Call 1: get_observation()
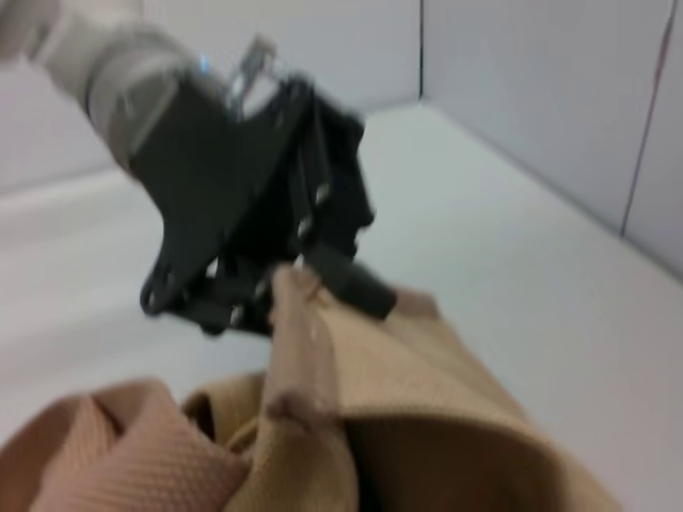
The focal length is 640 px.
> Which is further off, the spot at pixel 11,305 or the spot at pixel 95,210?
spot at pixel 95,210
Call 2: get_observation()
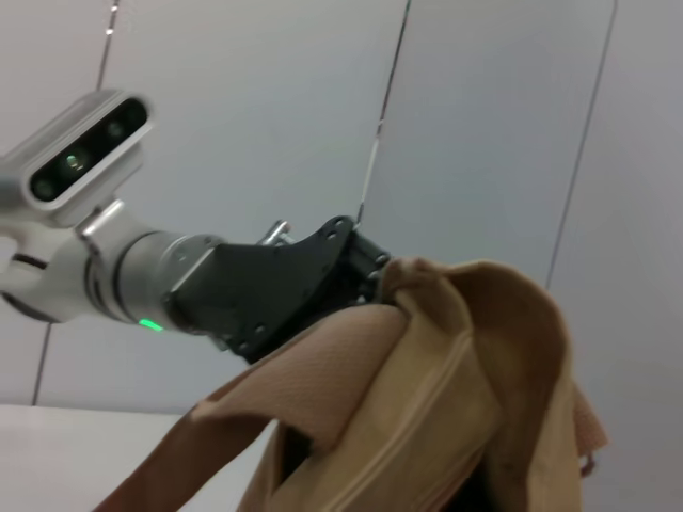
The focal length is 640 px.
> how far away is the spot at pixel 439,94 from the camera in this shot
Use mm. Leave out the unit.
872
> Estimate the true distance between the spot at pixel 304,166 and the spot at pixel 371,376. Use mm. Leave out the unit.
753
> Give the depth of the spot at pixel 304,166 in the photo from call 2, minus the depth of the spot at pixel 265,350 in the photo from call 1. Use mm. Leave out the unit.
395
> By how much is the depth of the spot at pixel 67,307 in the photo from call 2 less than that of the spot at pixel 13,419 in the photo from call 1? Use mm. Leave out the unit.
87
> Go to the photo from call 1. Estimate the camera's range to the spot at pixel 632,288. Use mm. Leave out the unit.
585
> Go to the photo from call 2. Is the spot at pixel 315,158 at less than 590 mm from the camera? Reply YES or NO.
NO.
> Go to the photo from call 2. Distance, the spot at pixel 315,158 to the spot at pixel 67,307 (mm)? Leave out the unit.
578
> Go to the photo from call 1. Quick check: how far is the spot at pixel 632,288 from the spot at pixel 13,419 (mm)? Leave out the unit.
527
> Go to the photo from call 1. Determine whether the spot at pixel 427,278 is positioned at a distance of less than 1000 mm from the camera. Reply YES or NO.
YES.
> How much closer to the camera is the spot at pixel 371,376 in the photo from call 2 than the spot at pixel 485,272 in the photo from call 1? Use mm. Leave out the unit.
399
